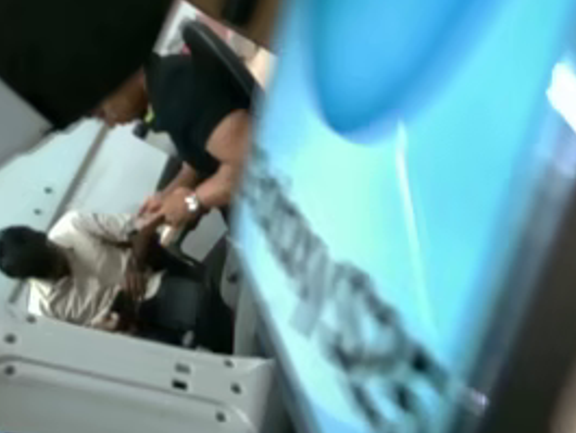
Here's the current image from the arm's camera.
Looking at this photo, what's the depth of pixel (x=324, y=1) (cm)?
7.7
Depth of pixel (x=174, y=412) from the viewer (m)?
0.351
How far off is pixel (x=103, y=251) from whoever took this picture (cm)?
256.2
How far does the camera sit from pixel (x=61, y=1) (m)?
0.211
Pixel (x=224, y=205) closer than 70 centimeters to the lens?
no
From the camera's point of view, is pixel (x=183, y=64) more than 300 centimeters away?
no
